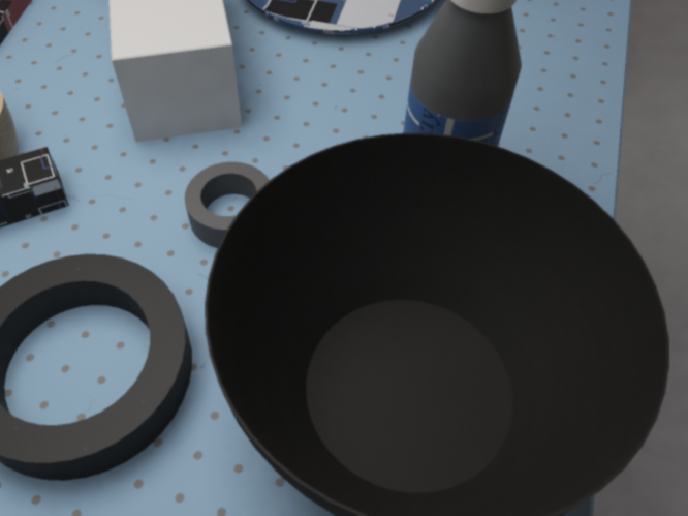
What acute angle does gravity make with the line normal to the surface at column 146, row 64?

~90°

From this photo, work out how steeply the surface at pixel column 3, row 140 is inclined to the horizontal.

~87°

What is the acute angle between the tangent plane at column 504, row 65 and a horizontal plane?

~69°

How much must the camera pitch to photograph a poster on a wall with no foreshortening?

~55°

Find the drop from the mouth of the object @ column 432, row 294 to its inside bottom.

~0.09 m

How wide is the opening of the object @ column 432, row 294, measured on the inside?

~0.18 m

